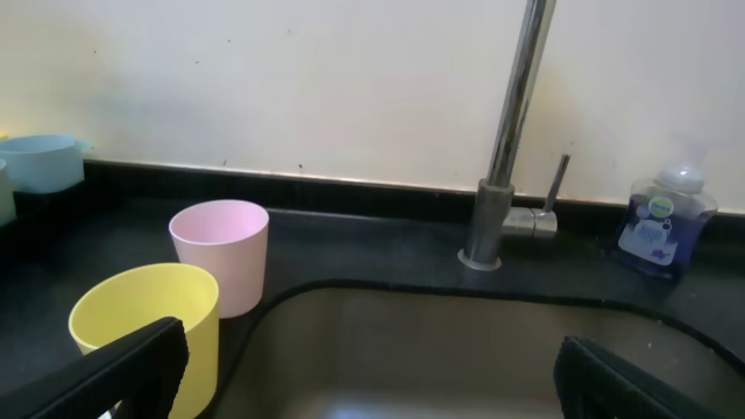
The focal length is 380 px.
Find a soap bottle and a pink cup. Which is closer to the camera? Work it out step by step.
Soap bottle: pixel (671, 210), depth ~ 39.3 cm
Pink cup: pixel (218, 228), depth ~ 32.9 cm
Depths: 32.9 < 39.3
Closer: pink cup
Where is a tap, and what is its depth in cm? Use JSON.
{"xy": [497, 220], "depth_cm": 38.3}
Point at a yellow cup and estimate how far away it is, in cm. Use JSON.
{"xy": [161, 290], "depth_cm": 25.9}
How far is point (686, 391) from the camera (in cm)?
34.9
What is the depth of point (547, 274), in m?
0.404
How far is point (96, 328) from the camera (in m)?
0.222
